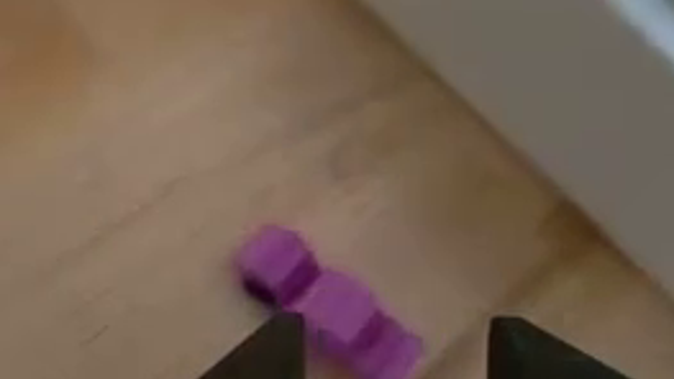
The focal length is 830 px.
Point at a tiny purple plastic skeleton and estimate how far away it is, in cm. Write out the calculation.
Location: (354, 331)
Edge pixels: (250, 241), (408, 375)
Span in pixels = √((408 - 250)² + (375 - 241)²) = 207 px
Real span ≈ 3.4 cm
Depth = focal length · real span / span in pixels = 830 · 3.4 / 207 = 13.6 cm
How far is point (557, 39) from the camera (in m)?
0.122
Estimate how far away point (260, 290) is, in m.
0.141
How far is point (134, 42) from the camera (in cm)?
14.8
